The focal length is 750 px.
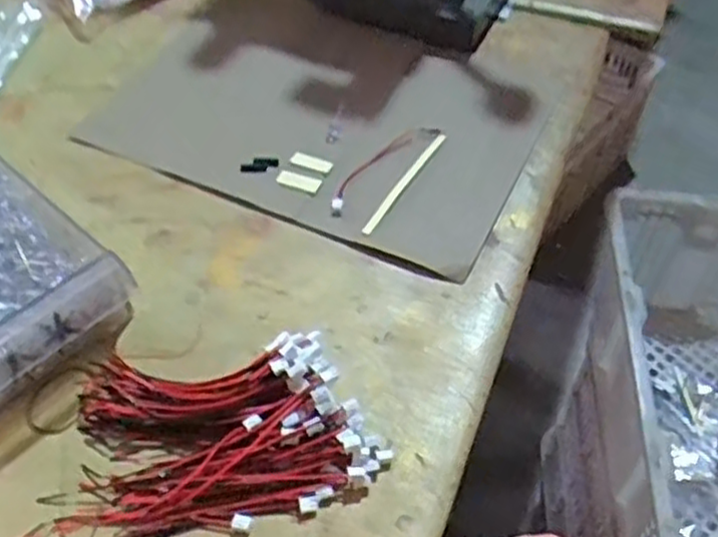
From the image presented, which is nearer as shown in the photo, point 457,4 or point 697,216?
point 457,4

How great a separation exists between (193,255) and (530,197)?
212mm

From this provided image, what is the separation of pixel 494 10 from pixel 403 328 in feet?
1.05

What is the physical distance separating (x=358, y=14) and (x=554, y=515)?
0.77 metres

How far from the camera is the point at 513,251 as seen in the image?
44.2 centimetres

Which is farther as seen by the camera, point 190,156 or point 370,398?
point 190,156

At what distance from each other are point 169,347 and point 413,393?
0.427 feet

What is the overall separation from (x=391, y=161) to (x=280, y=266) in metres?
0.10

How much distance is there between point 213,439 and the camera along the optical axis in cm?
35.5

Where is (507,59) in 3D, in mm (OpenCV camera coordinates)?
(115, -161, 578)

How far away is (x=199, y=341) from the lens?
39.9 centimetres

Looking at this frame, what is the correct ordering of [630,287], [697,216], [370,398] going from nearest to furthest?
[370,398], [630,287], [697,216]

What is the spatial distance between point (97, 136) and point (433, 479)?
321 mm

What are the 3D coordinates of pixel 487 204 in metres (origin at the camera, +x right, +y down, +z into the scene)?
(0.080, -0.039, 0.466)

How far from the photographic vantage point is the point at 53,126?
507mm

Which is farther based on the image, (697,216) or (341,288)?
(697,216)

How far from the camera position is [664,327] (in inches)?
37.84

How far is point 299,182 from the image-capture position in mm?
473

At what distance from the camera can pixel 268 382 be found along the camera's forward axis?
1.196 ft

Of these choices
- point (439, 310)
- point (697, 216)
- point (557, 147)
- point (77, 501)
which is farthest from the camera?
point (697, 216)

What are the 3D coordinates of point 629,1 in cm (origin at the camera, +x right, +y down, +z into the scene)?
(24.2, -23.9, 67.2)

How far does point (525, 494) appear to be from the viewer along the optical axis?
115.9 centimetres

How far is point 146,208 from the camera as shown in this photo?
1.514 feet
